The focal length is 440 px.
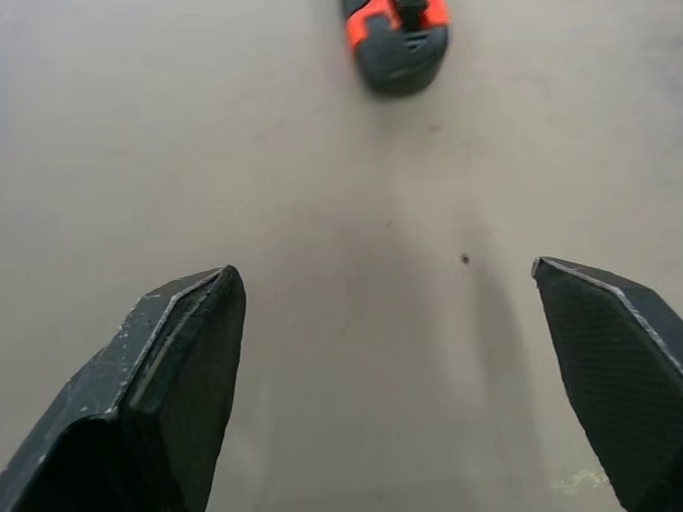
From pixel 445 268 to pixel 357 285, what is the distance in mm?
27

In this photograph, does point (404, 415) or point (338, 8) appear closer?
point (404, 415)

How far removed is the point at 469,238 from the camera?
5.22 inches

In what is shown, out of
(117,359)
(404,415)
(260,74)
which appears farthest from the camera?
(260,74)

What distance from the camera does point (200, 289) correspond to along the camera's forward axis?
79 millimetres

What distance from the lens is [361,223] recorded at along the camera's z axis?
132 millimetres

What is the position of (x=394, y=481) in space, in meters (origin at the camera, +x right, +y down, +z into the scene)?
(0.013, 0.056, 0.107)

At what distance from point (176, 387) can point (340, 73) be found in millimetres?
120

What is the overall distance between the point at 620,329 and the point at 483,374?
54 millimetres

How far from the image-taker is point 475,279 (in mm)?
128

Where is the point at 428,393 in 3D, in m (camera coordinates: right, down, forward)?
(0.023, 0.037, 0.116)

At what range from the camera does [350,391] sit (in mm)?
114

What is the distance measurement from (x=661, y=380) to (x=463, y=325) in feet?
0.208

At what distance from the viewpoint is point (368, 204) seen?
0.134 metres

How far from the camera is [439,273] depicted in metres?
0.128

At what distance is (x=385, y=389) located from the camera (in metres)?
0.115

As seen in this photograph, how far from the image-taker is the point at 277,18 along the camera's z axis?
152 mm

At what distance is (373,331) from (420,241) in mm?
31

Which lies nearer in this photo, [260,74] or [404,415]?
[404,415]

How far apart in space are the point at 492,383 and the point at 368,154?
0.254ft

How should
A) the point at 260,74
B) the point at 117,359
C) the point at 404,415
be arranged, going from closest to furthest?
the point at 117,359, the point at 404,415, the point at 260,74

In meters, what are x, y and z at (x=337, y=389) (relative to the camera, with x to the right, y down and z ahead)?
(-0.001, 0.035, 0.113)

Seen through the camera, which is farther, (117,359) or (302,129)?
(302,129)
